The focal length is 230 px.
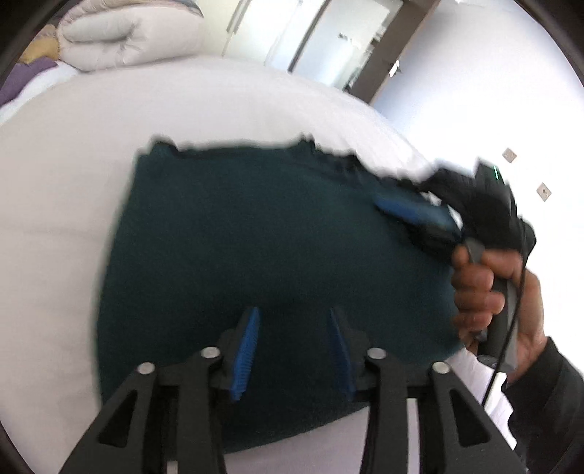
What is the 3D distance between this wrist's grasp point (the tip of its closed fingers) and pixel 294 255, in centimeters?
4.7

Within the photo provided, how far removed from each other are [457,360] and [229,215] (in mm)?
310

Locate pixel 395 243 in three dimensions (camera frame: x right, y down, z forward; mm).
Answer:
(111, -10, 221)

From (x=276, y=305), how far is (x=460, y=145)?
5.729 ft

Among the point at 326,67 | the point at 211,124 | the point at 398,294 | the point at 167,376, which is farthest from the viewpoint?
the point at 326,67

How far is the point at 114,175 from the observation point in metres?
0.163

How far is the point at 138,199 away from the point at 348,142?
0.418 meters

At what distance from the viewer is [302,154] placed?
0.896 feet

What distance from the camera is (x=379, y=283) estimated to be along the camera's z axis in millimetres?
184

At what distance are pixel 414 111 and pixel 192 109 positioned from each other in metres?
1.892

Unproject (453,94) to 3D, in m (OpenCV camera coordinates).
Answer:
(1.224, -1.206, 1.040)

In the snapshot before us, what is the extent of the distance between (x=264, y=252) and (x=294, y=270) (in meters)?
0.025

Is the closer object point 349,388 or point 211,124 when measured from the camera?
point 349,388

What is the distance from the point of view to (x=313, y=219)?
19.0 cm

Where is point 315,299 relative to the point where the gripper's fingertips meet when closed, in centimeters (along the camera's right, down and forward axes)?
(1.7, -0.3, 2.3)

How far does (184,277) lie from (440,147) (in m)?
1.857

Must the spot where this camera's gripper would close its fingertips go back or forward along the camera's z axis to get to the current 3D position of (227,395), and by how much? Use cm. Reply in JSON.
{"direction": "back", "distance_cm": 6.9}

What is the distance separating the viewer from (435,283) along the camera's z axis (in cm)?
21.9

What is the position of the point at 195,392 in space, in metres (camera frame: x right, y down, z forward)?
(-0.030, 0.043, 0.056)

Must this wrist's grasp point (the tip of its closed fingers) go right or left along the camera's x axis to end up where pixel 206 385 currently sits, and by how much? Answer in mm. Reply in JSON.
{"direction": "left", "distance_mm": 27}

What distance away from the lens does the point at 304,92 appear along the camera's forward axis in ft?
2.101

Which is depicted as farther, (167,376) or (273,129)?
(273,129)

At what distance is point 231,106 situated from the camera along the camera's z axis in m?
0.353

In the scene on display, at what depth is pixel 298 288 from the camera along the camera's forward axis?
15.3 cm

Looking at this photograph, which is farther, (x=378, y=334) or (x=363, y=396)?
(x=378, y=334)

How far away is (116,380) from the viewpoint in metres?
0.076

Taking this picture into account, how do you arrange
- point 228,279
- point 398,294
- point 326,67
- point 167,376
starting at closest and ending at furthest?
1. point 167,376
2. point 228,279
3. point 398,294
4. point 326,67
